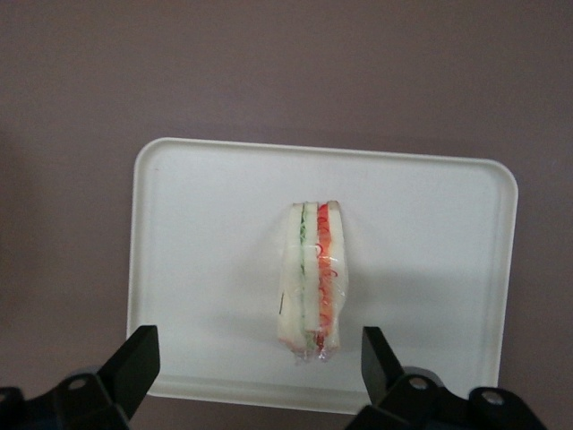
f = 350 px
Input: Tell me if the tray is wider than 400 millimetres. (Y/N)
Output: N
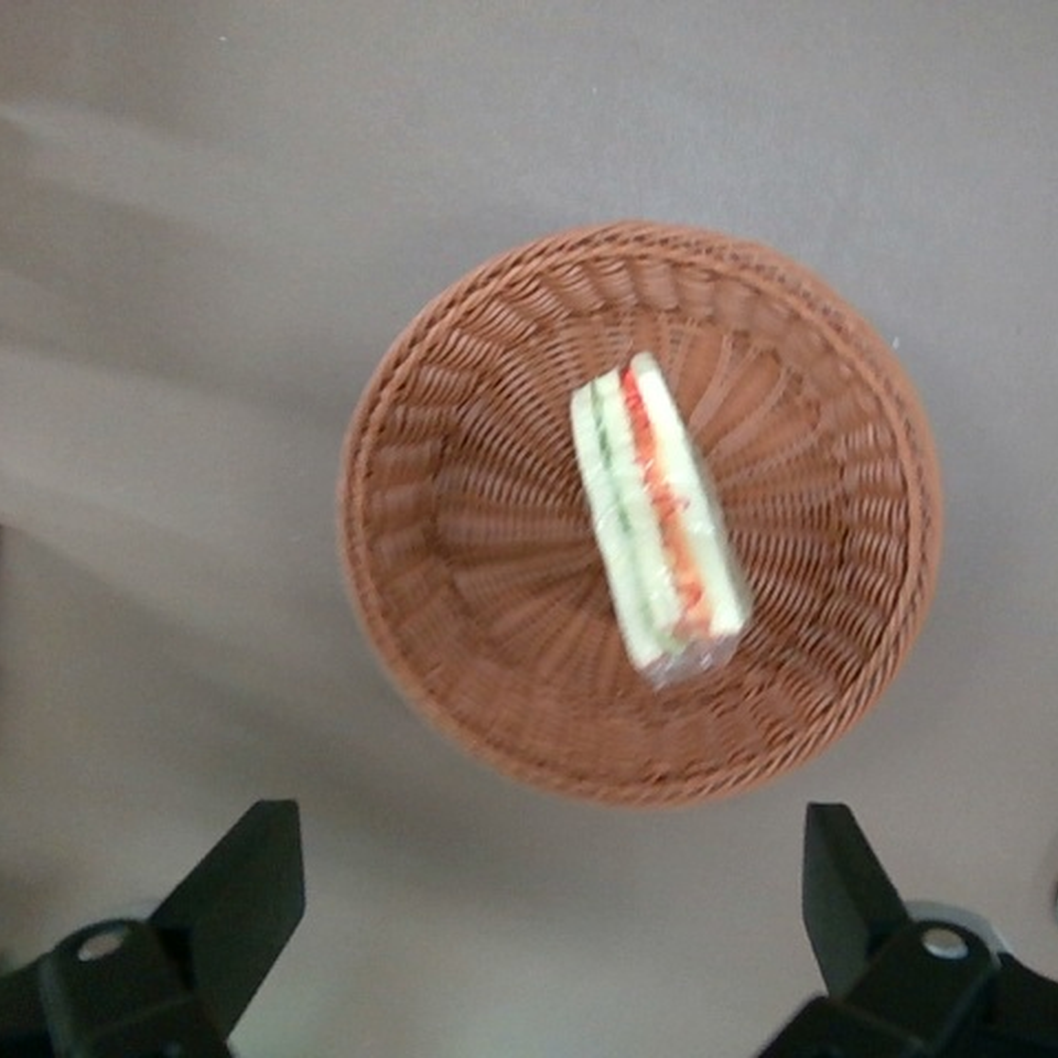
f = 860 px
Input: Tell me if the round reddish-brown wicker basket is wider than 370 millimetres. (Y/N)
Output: N
